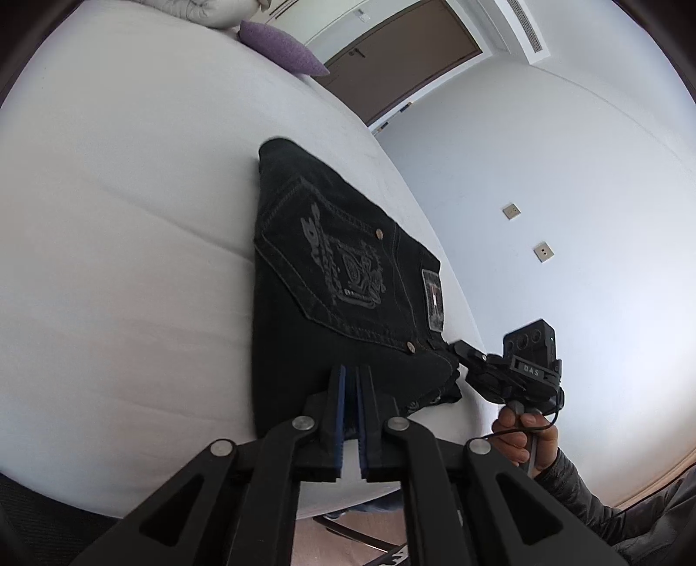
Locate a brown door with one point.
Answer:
(391,57)

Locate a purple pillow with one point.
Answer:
(278,47)

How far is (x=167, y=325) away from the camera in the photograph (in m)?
0.095

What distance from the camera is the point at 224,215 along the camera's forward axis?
153mm

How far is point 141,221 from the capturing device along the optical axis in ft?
0.340

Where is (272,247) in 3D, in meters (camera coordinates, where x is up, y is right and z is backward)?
(0.029, -0.042, -0.142)

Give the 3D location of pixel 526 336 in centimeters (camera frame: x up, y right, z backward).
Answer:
(-4.2, 20.7, -26.1)

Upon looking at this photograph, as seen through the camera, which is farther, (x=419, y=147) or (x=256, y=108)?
(x=419, y=147)

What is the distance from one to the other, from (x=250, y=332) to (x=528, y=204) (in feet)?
5.344

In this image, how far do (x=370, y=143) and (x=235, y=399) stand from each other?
37.15 inches

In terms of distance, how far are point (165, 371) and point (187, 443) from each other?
29 mm

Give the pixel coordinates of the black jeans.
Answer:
(330, 278)

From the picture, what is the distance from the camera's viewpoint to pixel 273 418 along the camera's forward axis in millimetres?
104

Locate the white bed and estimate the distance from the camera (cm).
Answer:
[130, 261], 9.2 cm

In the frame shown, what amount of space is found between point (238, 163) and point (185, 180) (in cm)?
6.9

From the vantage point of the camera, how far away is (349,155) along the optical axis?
1.638ft

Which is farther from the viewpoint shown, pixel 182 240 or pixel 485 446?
pixel 182 240

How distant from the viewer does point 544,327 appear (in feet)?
0.813

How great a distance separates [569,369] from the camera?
0.899m

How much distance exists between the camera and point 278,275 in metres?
0.136
